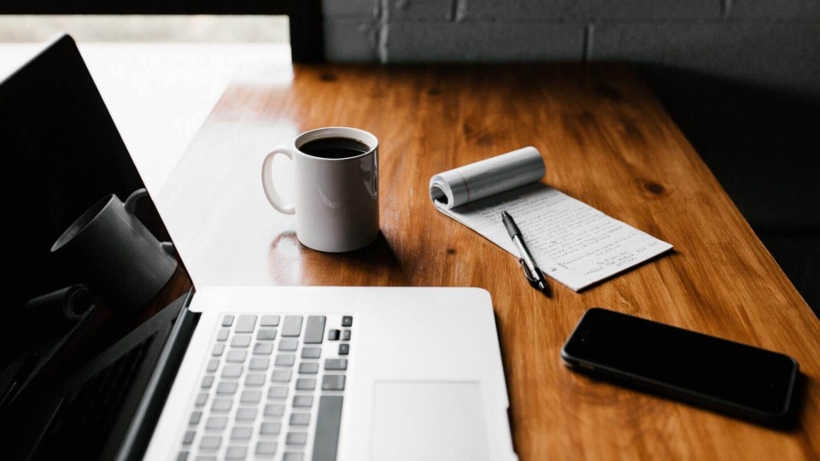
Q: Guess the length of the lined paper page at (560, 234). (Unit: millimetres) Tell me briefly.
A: Approximately 201 mm.
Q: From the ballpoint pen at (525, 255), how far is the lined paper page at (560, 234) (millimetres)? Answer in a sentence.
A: That's roughly 57 mm.
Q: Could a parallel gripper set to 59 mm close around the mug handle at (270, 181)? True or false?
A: true
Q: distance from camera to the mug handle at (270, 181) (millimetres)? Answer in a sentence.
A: It's 923 mm away.
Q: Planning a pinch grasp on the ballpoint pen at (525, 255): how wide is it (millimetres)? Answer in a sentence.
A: That'd be about 9 mm.
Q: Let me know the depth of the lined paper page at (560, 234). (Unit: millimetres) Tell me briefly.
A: 927 mm.
